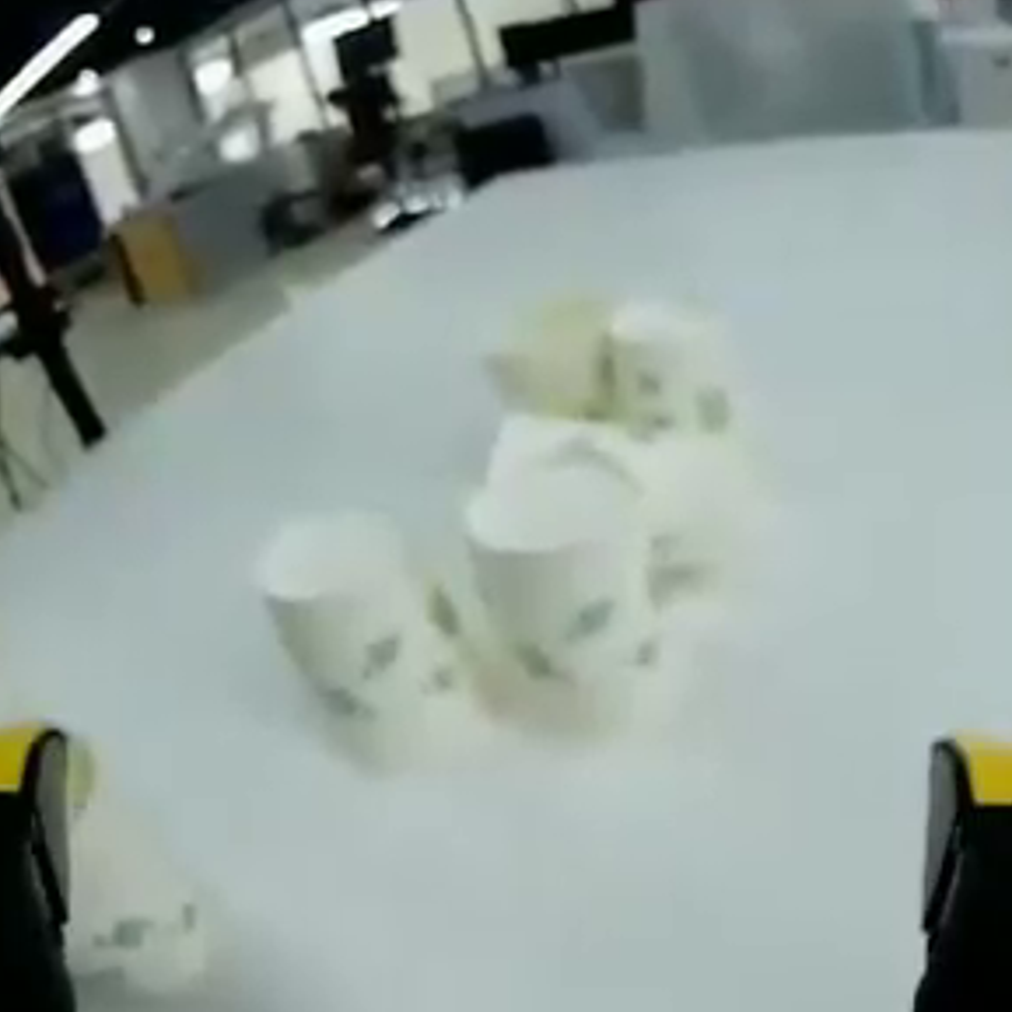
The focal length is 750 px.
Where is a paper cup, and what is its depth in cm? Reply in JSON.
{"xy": [362, 618], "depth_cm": 22.0}
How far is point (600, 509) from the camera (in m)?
0.22
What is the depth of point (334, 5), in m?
5.06
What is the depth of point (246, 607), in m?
0.36
